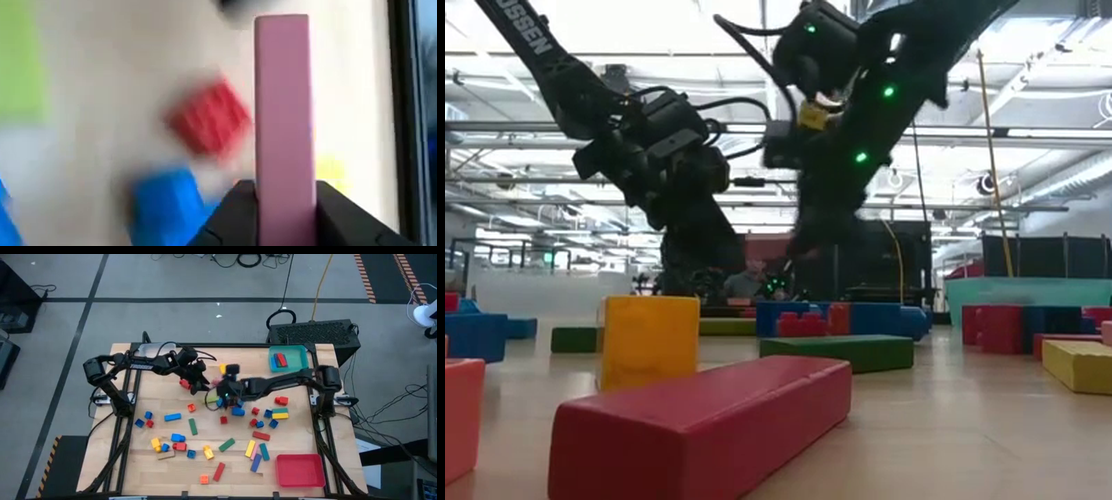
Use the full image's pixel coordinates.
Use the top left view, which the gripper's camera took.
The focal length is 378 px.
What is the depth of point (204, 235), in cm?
7.2
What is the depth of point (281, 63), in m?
0.09
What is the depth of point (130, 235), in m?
0.17
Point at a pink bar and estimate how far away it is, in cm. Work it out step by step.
Position in the image: (284, 161)
Opposite edges: (256, 168), (314, 167)
Apparent size = √((314 − 256)² + (168 − 167)²) = 58 px
Actual size ≈ 1.4 cm
Depth = focal length × actual size / apparent size = 378 × 1.4 / 58 = 9.1 cm
